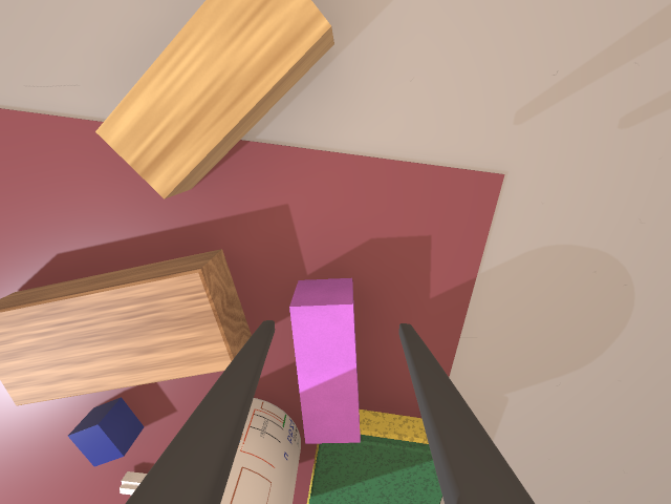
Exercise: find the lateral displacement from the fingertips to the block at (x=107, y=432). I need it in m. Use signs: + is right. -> -0.129
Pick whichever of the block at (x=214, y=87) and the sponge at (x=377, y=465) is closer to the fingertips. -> block
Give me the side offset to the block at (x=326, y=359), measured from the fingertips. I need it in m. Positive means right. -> -0.005
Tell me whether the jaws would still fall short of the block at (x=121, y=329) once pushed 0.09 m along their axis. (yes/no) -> no
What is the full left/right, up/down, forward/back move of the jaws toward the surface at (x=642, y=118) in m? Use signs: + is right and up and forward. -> (0.135, 0.064, 0.071)
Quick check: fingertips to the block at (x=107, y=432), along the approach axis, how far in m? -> 0.053
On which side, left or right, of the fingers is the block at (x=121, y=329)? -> left
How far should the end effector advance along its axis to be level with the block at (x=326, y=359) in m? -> 0.041
